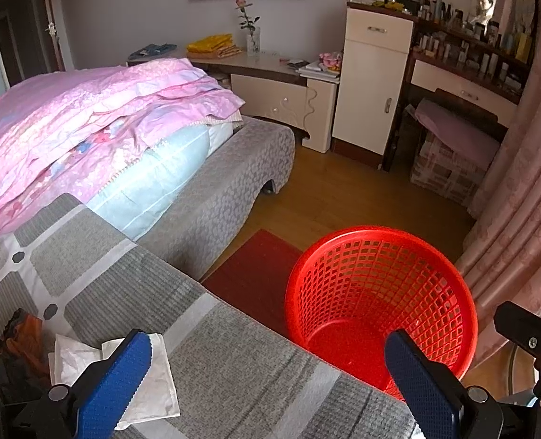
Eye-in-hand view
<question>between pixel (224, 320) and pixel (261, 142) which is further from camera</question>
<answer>Pixel (261, 142).</answer>
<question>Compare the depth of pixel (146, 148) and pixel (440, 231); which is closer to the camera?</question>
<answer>Pixel (146, 148).</answer>
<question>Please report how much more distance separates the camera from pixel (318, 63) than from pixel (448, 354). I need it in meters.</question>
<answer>Roughly 1.069 m.</answer>
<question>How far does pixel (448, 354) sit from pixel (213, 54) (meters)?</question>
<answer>Roughly 1.800 m.</answer>
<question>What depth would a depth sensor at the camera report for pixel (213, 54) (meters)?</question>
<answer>Roughly 1.536 m.</answer>
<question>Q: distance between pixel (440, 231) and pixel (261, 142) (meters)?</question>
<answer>Roughly 0.819 m.</answer>
